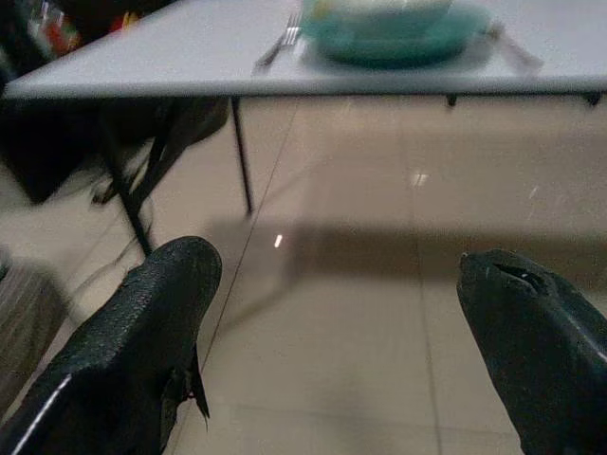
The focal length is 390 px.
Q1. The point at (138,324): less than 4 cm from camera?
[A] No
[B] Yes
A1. [A]

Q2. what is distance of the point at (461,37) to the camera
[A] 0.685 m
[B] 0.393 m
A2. [B]

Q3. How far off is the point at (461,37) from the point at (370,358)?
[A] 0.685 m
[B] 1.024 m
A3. [A]

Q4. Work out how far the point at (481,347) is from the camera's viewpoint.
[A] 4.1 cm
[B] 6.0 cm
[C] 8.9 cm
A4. [C]

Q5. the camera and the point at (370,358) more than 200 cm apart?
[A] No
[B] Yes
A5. [A]

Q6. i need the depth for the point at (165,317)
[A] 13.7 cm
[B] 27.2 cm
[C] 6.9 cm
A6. [C]

